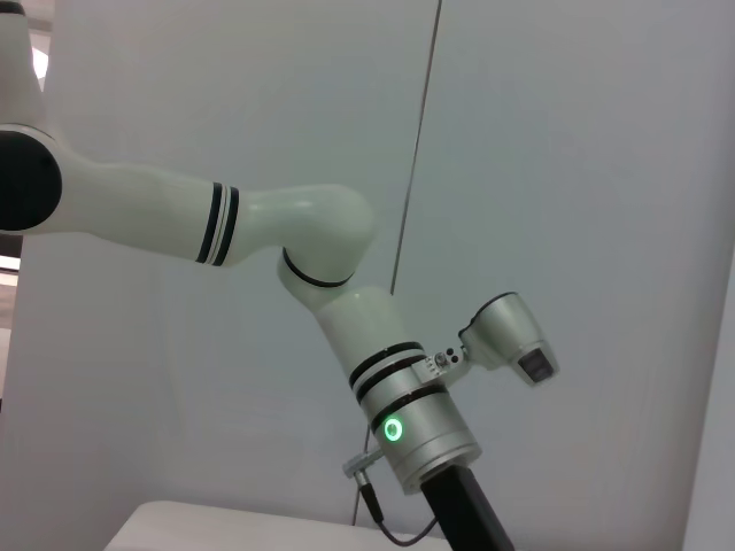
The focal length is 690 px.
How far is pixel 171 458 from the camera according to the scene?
2.329 feet

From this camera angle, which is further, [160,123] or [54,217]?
[160,123]

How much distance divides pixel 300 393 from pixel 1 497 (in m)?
0.309

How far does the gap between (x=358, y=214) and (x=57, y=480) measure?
1.525 ft

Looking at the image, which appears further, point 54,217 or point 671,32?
point 671,32

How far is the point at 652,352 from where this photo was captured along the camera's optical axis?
76.6 cm

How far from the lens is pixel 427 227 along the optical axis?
0.723 metres

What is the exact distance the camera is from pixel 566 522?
2.523 ft

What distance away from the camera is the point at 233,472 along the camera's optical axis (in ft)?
2.358

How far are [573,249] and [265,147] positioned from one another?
0.340m

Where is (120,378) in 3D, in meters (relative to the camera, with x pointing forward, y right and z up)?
(0.698, -0.254, -0.101)

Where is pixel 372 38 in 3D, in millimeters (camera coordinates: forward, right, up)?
(703, -2, 241)

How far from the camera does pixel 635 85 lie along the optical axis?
2.432ft

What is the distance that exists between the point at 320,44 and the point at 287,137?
9.8cm

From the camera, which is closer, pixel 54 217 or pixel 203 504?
pixel 54 217

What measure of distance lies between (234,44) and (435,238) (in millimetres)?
278

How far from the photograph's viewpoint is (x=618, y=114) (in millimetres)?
741

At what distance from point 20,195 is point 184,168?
0.337 meters

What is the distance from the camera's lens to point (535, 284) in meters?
0.743

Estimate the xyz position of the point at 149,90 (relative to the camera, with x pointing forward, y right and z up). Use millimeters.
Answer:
(684, -220, 183)

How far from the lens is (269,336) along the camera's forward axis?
2.337ft
